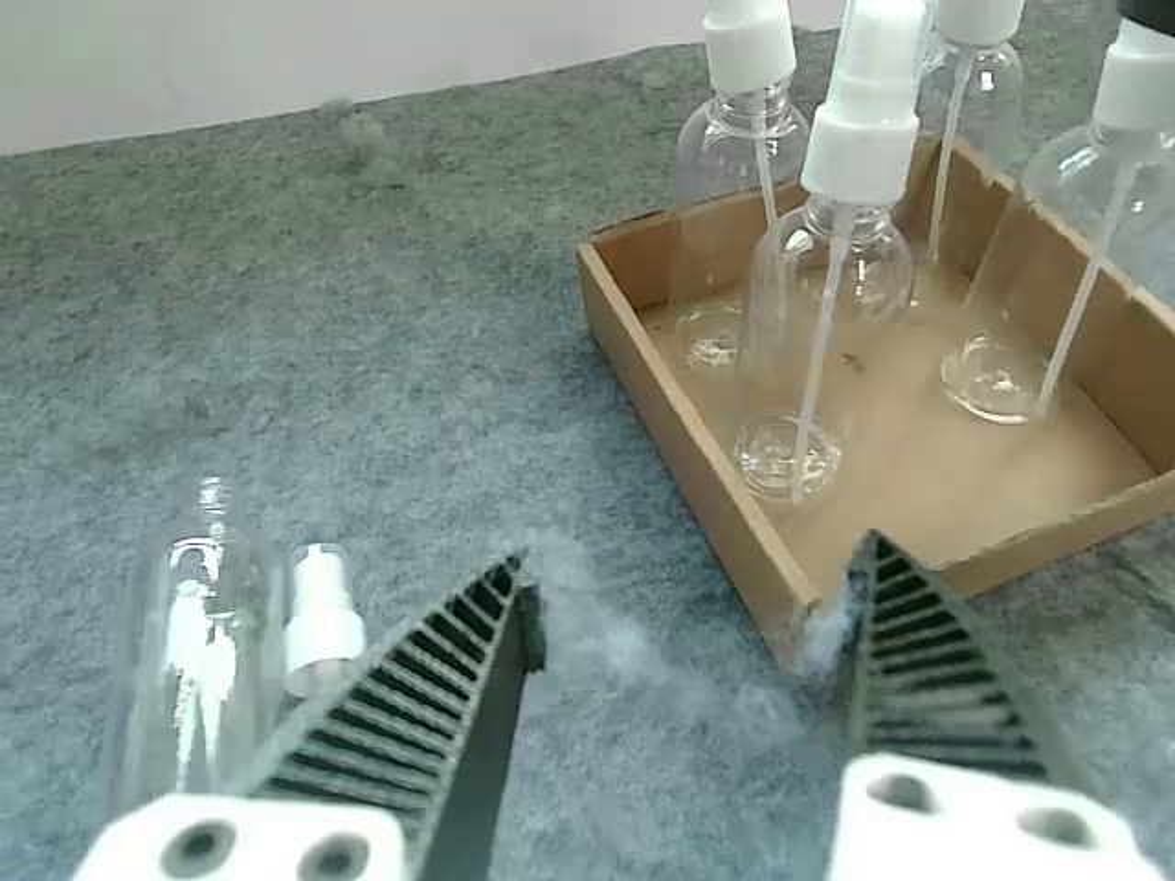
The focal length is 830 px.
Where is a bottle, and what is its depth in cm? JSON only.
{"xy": [744, 142], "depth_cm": 23.5}
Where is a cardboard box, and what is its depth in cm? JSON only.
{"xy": [984, 500], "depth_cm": 26.4}
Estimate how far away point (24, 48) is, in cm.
37.9
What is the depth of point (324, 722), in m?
0.091
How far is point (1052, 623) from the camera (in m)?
0.239
